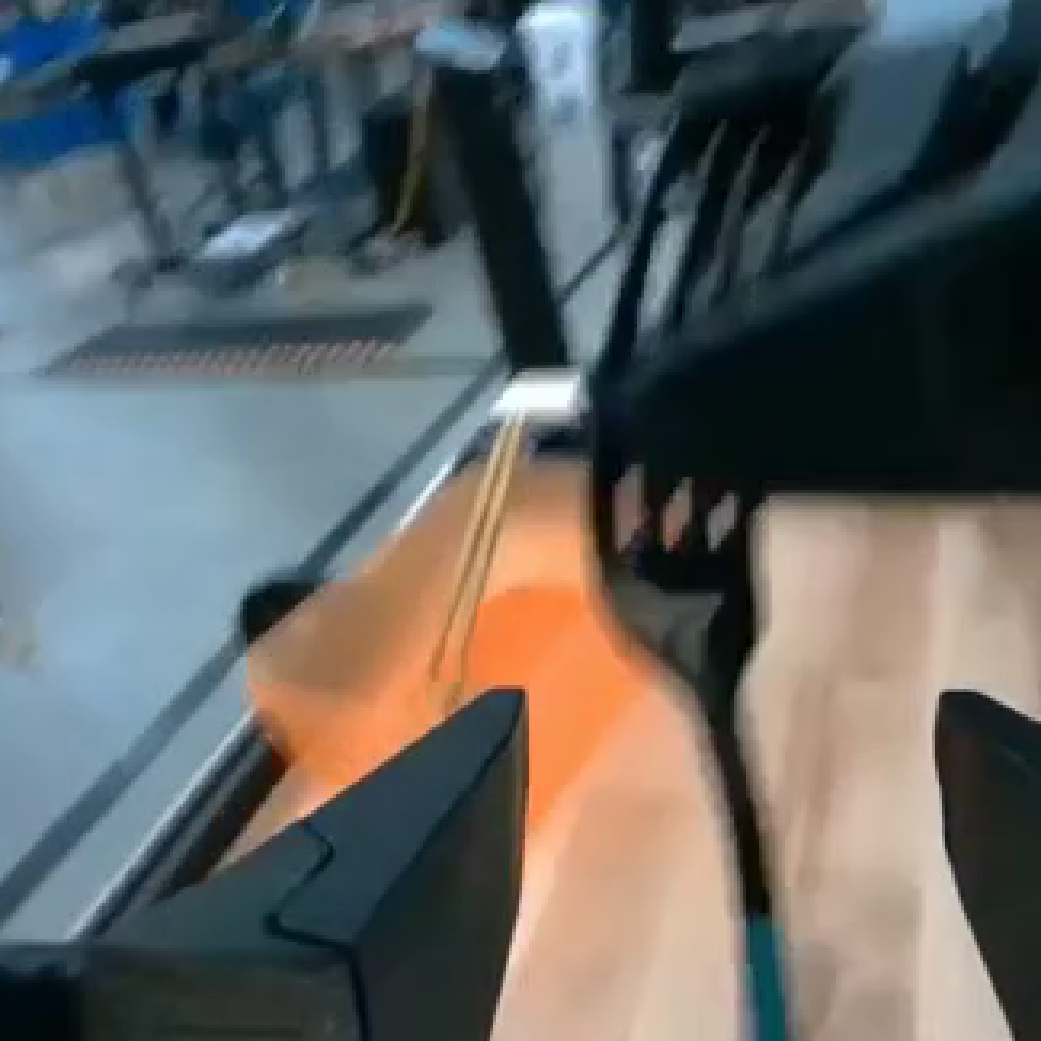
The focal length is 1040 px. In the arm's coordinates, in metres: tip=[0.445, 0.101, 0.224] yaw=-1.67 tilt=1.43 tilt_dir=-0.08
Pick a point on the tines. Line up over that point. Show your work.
Tines: at (680, 517)
Spot straight below the gripper: below the picture
Offset right in the picture ≈ -0.002 m
Offset up in the picture ≈ 0.015 m
Picture right, in the arm's axes = (cos(yaw), sin(yaw)) = (cos(-1.67), sin(-1.67)) = (-0.099, -0.995)
Picture up, in the arm's axes = (-sin(yaw), cos(yaw)) = (0.995, -0.099)
Move = offset right · picture right + offset up · picture up = -0.002 · (-0.099, -0.995) + 0.015 · (0.995, -0.099) = (0.015, 0.001) m
Target = tip + move = (0.445, 0.101) + (0.015, 0.001) = (0.460, 0.102) m
Distance to move = √(0.015² + 0.001²) = 0.015 m
Lined up before moving (within 0.02 m)? 0.015 < 0.02, so yes
